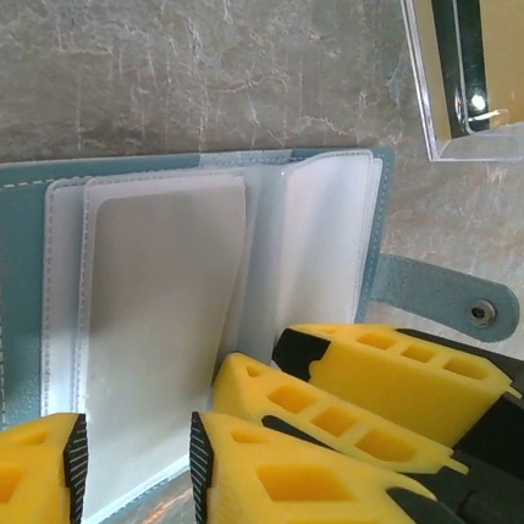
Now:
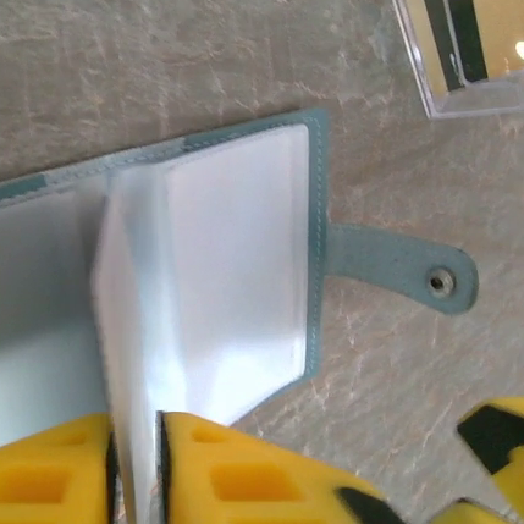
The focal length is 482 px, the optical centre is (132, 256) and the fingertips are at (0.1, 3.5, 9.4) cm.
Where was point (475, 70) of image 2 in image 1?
[479, 120]
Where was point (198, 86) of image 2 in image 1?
[236, 114]
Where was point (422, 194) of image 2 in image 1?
[418, 234]
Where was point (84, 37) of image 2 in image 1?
[138, 56]
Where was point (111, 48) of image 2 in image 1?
[162, 69]
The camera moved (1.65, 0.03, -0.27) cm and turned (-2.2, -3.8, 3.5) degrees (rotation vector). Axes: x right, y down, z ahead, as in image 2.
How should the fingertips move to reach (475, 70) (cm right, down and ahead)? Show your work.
Same point in image 1: (479, 120)
Lens distortion: small
Without the rotation = (479, 120) rotated by (2.2, 3.8, -3.5) degrees = (525, 69)
Shift in x = 525 − 475 = 50 px
Pixels from centre = 525 − 132 = 393 px
Depth = (focal length × move right − pixels from centre × move ahead) ÷ shift = (482 × 1.65 − 393 × (-0.27)) ÷ 50 = (795.3 − (-106.11)) ÷ 50 = 901.41 ÷ 50 = 18.0 cm
Right of the camera ≈ 13.0 cm
Down from the camera ≈ -7.0 cm
From the fingertips = (right, down, depth) − fingertips = (13.0, -7.0, 18.0) − (0.1, 3.5, 9.4) = (12.9, -10.5, 8.6) cm
Would the fingertips close on that exact spot? no
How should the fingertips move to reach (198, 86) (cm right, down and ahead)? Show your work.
Same point in image 1: (236, 114)
Lens distortion: small
Without the rotation = (236, 114) rotated by (2.2, 3.8, -3.5) degrees = (262, 84)
Shift in x = 262 − 198 = 64 px
Pixels from centre = 262 − 132 = 130 px
Depth = (focal length × move right − pixels from centre × move ahead) ÷ shift = (482 × 1.65 − 130 × (-0.27)) ÷ 64 = (795.3 − (-35.1)) ÷ 64 = 830.4 ÷ 64 = 13.0 cm
Right of the camera = (x − centre x) × depth ÷ focal length = (198 − 132) × 13.0 ÷ 482 = 1.8 cm
Down from the camera = (y − centre y) × depth ÷ focal length = (86 − 256) × 13.0 ÷ 482 = -4.6 cm
From the fingertips = (right, down, depth) − fingertips = (1.8, -4.6, 13.0) − (0.1, 3.5, 9.4) = (1.7, -8.1, 3.6) cm
Would the fingertips close on that exact spot? no
